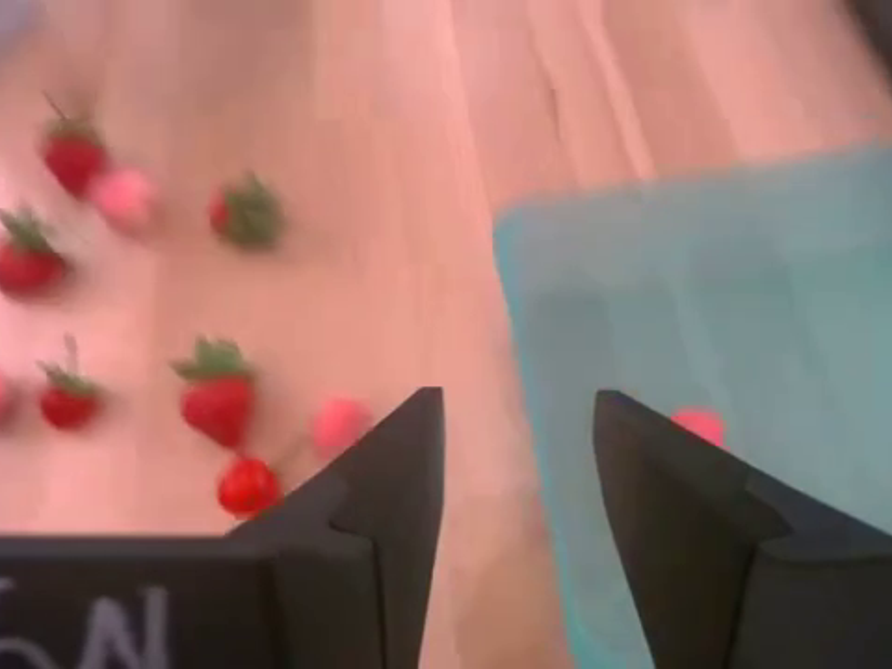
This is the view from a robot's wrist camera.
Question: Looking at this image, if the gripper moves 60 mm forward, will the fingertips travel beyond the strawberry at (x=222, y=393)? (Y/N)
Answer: N.

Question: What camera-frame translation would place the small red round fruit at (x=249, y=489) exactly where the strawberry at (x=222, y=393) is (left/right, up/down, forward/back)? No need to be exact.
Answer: 17 mm to the left, 40 mm up, 13 mm forward.

